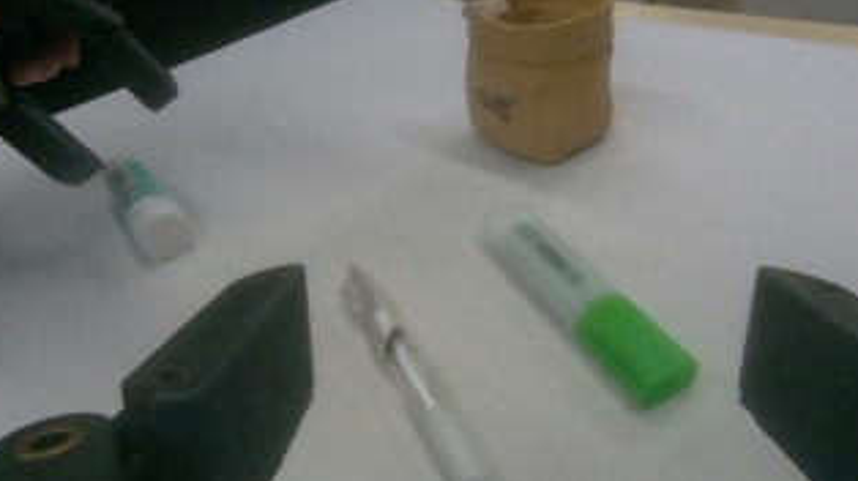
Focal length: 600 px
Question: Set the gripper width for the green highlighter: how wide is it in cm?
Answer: 2.2 centimeters.

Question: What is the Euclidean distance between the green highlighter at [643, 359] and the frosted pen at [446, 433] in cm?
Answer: 6.9 centimeters.

